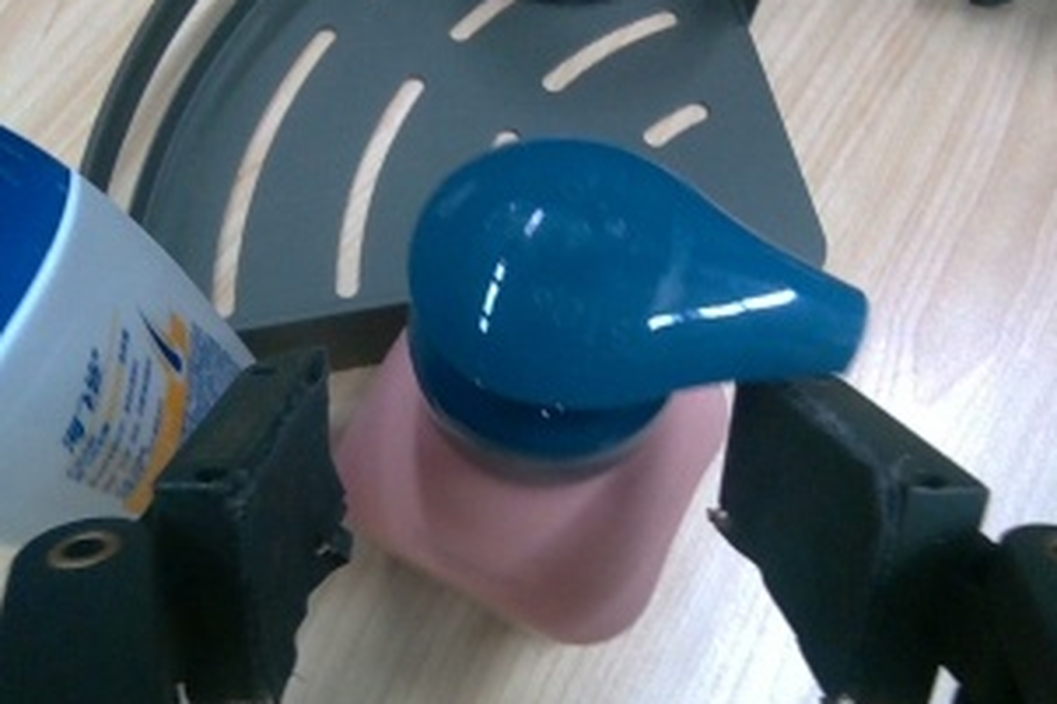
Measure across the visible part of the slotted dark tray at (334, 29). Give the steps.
Actual span ≈ 21.6 cm
Opposite edges: (136, 200), (764, 74)
Apparent span = √((764 - 136)² + (200 - 74)²) = 641 px
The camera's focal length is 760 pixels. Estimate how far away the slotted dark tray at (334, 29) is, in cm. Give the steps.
Depth = focal length · actual span / apparent span = 760 · 21.6 / 641 = 25.6 cm
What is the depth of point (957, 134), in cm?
25.1
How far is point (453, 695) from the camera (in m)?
0.20
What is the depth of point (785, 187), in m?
0.24
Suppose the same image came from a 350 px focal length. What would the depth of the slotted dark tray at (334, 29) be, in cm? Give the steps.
Depth = focal length · actual span / apparent span = 350 · 21.6 / 641 = 11.8 cm
